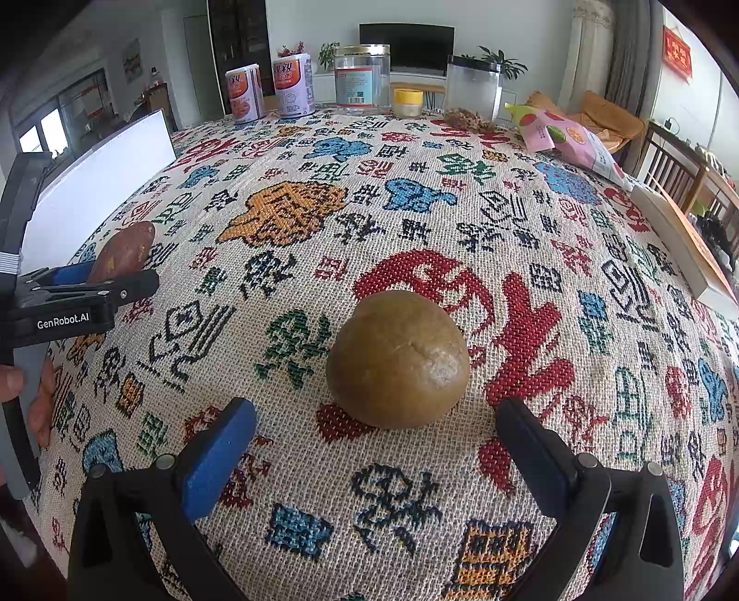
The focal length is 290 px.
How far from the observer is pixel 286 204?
20.2 cm

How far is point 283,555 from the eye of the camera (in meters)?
0.07

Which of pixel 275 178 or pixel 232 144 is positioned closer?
pixel 275 178

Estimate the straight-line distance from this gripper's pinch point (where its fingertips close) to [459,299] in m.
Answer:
0.07

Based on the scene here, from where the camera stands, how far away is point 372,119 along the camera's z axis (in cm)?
35.1

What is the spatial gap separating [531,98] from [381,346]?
211.8 centimetres

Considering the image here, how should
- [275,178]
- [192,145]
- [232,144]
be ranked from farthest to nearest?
[192,145]
[232,144]
[275,178]

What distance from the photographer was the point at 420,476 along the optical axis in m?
0.09

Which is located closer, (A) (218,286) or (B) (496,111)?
(A) (218,286)

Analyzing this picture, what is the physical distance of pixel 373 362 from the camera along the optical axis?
0.08 meters

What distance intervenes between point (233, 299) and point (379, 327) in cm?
10.3

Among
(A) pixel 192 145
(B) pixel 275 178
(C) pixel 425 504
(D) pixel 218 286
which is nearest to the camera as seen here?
(C) pixel 425 504

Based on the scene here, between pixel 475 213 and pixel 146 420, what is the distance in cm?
24.9

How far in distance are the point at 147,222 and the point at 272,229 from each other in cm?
11.1

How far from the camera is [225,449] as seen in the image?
0.08 m

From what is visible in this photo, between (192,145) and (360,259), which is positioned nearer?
(360,259)

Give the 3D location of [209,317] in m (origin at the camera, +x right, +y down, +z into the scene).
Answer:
(-0.091, 0.000, 0.140)

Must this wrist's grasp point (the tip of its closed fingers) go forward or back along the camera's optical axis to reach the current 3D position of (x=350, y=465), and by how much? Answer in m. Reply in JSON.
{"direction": "back", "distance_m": 0.032}

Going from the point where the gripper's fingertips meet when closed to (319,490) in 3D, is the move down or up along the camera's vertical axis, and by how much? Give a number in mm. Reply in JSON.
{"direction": "down", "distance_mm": 28}

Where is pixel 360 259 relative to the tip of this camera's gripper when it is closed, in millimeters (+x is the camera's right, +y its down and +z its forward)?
(-8, -70, 33)

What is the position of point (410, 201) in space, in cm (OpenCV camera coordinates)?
(2.8, -8.8, 20.2)

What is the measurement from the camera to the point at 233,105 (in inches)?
14.71

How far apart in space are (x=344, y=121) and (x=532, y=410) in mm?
425

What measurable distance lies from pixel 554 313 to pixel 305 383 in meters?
0.14

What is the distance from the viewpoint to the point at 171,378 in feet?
0.39

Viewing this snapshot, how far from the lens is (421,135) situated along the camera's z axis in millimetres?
305

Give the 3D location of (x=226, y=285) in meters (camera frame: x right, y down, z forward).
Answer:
(-0.088, -0.019, 0.154)
